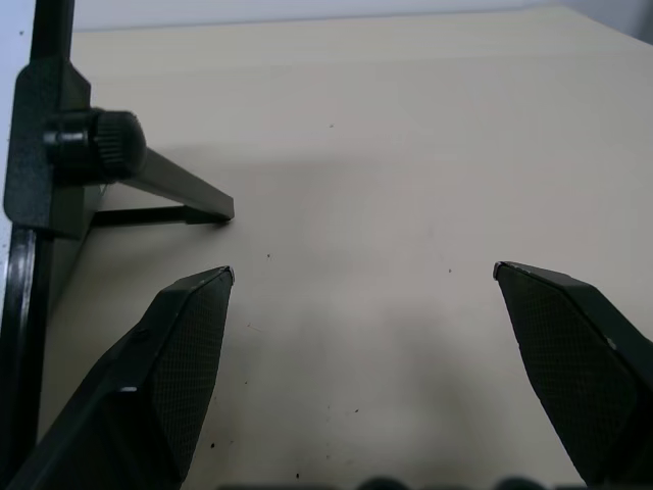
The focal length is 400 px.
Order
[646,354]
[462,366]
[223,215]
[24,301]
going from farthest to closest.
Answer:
1. [223,215]
2. [462,366]
3. [24,301]
4. [646,354]

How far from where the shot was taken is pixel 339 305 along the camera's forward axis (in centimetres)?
15.2

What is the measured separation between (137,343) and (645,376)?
78mm

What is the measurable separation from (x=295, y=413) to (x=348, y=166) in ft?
0.433

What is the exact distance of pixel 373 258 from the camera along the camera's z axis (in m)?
0.168

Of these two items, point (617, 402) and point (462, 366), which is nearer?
point (617, 402)

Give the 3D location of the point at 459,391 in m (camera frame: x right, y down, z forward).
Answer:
(0.043, 0.046, 0.125)

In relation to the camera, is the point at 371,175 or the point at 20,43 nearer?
the point at 20,43

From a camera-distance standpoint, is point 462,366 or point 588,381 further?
point 462,366

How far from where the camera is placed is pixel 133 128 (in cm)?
8.1

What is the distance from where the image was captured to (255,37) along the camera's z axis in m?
0.406

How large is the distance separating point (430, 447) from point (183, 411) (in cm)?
7.7

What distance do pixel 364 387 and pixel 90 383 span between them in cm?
8.9

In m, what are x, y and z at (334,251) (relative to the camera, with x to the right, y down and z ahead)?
(0.006, 0.003, 0.172)

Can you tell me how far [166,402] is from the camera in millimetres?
65

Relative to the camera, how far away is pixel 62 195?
7.9cm

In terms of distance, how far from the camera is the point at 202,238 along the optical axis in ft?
0.598

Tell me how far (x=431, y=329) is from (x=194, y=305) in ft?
0.303

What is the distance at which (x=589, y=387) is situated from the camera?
0.068 metres

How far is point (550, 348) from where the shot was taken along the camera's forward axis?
0.079m

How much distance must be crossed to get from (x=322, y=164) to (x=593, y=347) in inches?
6.55

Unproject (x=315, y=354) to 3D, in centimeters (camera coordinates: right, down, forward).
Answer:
(-0.2, 3.8, 13.8)

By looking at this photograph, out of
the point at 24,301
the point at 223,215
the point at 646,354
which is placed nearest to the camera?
the point at 646,354
